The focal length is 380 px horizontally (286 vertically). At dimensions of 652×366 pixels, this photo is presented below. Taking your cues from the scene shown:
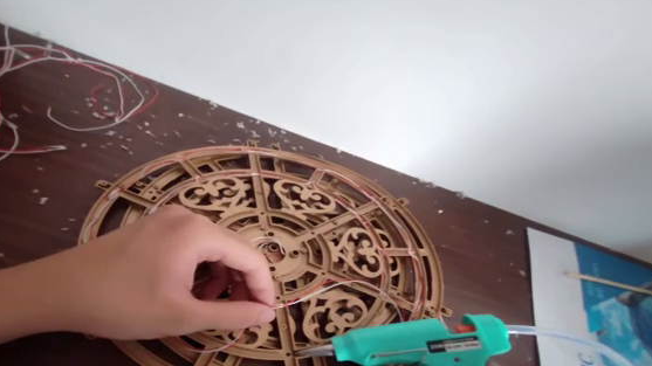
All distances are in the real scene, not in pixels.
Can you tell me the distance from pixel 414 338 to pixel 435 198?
8.79 inches

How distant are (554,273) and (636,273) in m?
0.136

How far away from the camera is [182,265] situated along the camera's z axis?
164mm

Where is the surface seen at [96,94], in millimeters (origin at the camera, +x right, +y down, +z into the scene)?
(-202, -104, 329)

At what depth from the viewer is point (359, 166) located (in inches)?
15.79

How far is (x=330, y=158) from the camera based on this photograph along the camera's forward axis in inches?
15.36

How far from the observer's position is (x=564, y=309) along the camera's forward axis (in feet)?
1.226

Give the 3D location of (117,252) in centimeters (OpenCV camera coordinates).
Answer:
(-9.3, 3.9, 15.1)

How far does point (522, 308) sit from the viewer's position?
13.84 inches

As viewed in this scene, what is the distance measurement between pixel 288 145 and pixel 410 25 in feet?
0.690

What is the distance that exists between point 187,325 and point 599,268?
448 millimetres

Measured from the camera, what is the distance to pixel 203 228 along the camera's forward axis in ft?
0.572

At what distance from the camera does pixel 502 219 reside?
0.434 metres

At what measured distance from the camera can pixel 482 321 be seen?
230 millimetres

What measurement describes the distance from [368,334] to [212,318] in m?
0.103

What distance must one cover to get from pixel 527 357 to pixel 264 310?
24.3 cm

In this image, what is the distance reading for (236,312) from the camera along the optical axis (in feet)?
0.596

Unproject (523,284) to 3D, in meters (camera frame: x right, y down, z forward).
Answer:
(0.179, 0.126, 0.374)
